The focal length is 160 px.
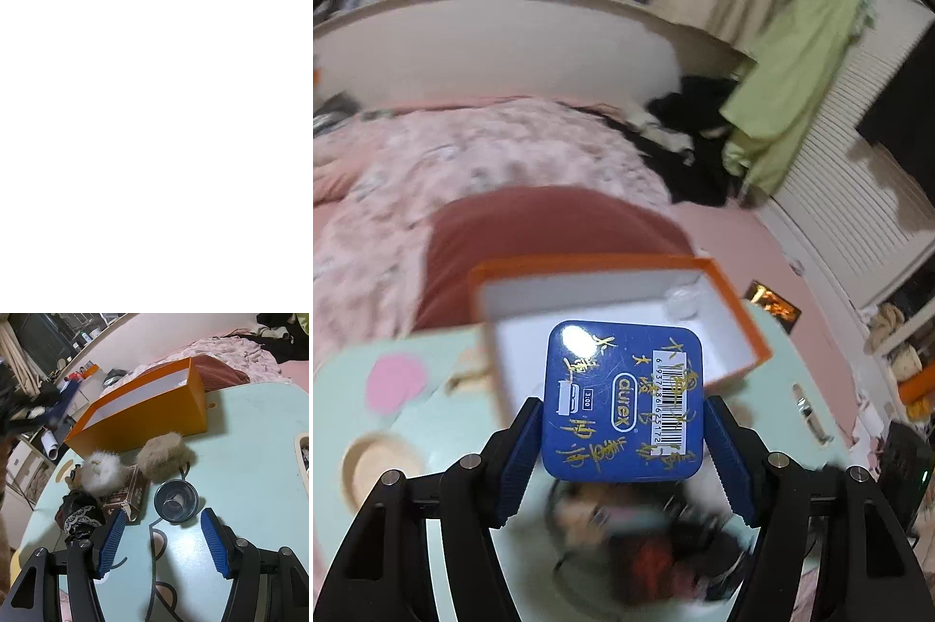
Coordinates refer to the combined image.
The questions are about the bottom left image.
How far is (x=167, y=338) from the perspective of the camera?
3.238ft

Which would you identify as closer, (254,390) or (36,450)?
(254,390)

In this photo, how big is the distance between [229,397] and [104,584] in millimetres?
264

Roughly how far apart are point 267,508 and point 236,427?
95 millimetres

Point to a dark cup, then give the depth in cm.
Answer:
(175, 501), 12.5 cm

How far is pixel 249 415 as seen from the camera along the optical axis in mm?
152

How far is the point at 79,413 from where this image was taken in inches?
55.11

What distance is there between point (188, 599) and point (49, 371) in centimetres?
241.9

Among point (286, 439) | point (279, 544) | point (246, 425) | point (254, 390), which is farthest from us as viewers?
point (254, 390)

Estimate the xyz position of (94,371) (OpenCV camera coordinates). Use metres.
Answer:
(-0.583, -0.919, 1.270)

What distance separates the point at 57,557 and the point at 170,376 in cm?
28.5

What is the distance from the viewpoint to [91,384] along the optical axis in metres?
1.265

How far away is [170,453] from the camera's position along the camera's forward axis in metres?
0.158

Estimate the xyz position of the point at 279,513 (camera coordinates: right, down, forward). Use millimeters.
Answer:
(83, 30, 81)

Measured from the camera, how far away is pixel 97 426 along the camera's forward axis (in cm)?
21.1

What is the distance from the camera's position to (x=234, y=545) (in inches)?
2.63

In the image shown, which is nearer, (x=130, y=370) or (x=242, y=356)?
(x=242, y=356)

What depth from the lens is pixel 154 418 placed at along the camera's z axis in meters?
0.181
